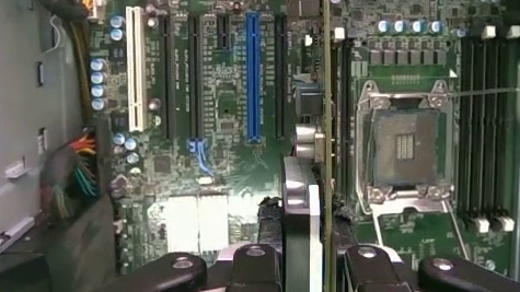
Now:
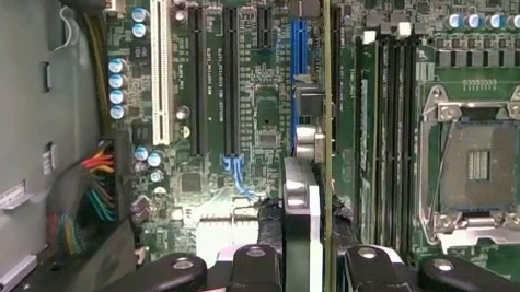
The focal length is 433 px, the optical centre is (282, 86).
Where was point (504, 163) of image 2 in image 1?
[426, 145]
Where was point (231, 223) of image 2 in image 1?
[196, 198]
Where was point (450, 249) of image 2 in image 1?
[382, 217]
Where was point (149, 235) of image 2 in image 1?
[126, 209]
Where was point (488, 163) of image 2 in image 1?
[413, 145]
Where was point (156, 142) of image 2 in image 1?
[131, 129]
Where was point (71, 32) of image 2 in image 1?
[60, 37]
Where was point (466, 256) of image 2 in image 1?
[396, 224]
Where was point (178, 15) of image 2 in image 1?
[150, 22]
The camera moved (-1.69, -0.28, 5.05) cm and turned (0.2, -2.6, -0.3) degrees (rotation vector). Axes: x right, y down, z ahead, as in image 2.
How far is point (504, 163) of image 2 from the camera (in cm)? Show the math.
Same point in image 1: (426, 145)
Lens distortion: small
Without the rotation = (426, 145) rotated by (-0.2, 2.6, 0.3) degrees = (448, 148)
Disparity in x = 448 - 504 = -56 px
Pixels from centre = 448 - 282 = 166 px
Depth = (focal length * move right - pixels from centre * move ahead) / disparity = (433 * (-1.69) - 166 * 5.05) / (-56) = (-731.77 - 838.3) / (-56) = -1570.07 / (-56) = 28.0 cm
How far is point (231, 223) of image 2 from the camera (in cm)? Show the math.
Same point in image 1: (196, 198)
Lens distortion: small
Without the rotation = (196, 198) rotated by (-0.2, 2.6, 0.3) degrees = (216, 198)
Disparity in y = 198 - 223 = -25 px
Pixels from centre = 198 - 86 = 112 px
Depth = (focal length * move down - pixels from centre * move ahead) / disparity = (433 * (-0.28) - 112 * 5.05) / (-25) = (-121.24 - 565.6) / (-25) = -686.84 / (-25) = 27.5 cm
